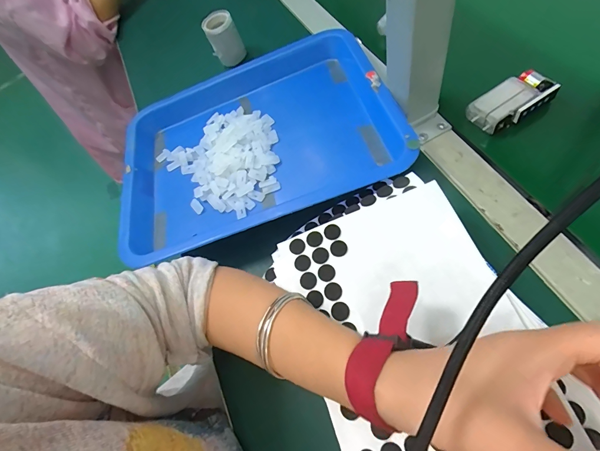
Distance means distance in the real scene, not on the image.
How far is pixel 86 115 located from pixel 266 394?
0.930 meters

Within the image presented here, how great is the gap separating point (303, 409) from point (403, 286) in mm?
151

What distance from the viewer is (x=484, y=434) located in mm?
134

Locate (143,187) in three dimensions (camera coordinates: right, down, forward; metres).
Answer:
(-0.201, -0.049, 0.419)

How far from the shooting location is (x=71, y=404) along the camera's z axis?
0.613 ft

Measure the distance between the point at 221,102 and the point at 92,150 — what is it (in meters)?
0.808

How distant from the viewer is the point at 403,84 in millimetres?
319

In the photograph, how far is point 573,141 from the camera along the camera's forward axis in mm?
596

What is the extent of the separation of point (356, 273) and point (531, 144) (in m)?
0.580

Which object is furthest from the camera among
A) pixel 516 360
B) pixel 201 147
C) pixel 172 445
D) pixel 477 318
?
pixel 201 147

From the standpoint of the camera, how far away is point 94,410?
203 mm

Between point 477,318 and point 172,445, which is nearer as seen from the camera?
point 477,318

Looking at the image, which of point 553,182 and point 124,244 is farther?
point 553,182

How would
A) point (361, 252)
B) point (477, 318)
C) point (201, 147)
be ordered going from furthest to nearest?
point (201, 147) → point (361, 252) → point (477, 318)

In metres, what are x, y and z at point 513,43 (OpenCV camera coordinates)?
(0.383, -0.327, 0.586)

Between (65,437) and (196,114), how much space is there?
1.311 ft

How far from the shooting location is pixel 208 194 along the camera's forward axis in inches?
15.02

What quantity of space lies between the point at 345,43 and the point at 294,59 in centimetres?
7.4

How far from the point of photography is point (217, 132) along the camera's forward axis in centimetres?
42.5

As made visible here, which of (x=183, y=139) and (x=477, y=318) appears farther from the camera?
(x=183, y=139)

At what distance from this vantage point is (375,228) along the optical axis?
28.2 centimetres

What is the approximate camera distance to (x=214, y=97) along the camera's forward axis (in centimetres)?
45.7

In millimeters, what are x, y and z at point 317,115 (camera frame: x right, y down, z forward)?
(22, -136, 407)
